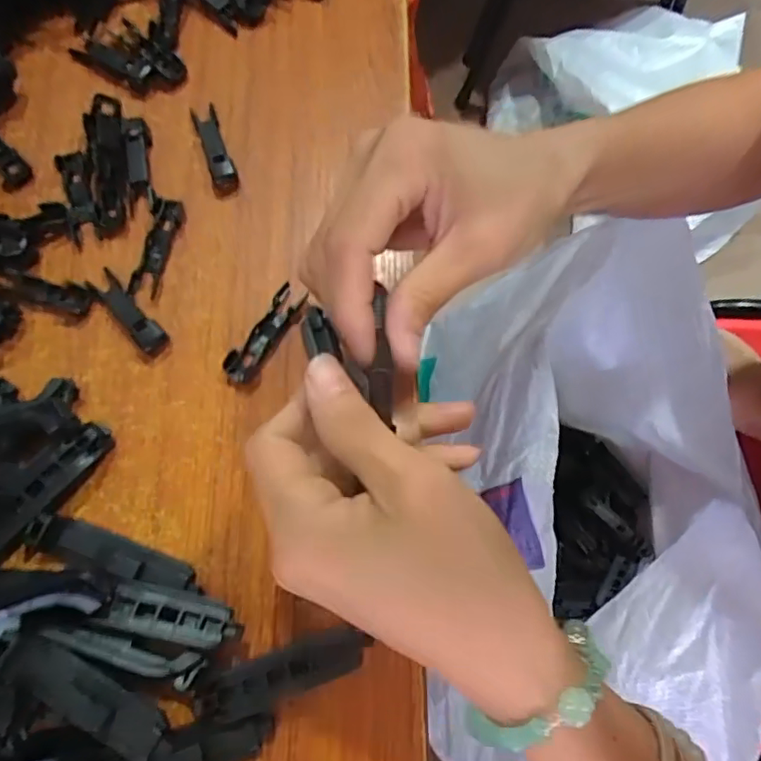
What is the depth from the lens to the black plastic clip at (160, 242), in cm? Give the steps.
Edges: (167, 199), (135, 295)
Physical span across the view ~ 5.2 cm
Span in the image = sqrt((167 - 135)**2 + (295 - 199)**2) = 101 px
Focal length ~ 550 px
Depth = focal length * physical span / span in the image = 550 * 5.2 / 101 = 28.3 cm
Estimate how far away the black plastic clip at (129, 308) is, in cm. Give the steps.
Edges: (103, 270), (168, 346)
Physical span across the view ~ 5.0 cm
Span in the image = sqrt((168 - 103)**2 + (346 - 270)**2) = 100 px
Depth = focal length * physical span / span in the image = 550 * 5.0 / 100 = 27.5 cm
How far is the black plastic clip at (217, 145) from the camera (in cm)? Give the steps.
Edges: (209, 104), (236, 190)
Physical span across the view ~ 4.9 cm
Span in the image = sqrt((236 - 209)**2 + (190 - 104)**2) = 90 px
Depth = focal length * physical span / span in the image = 550 * 4.9 / 90 = 29.9 cm
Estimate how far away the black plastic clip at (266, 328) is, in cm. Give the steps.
Edges: (305, 291), (235, 385)
Physical span across the view ~ 5.8 cm
Span in the image = sqrt((305 - 235)**2 + (385 - 291)**2) = 117 px
Depth = focal length * physical span / span in the image = 550 * 5.8 / 117 = 27.3 cm
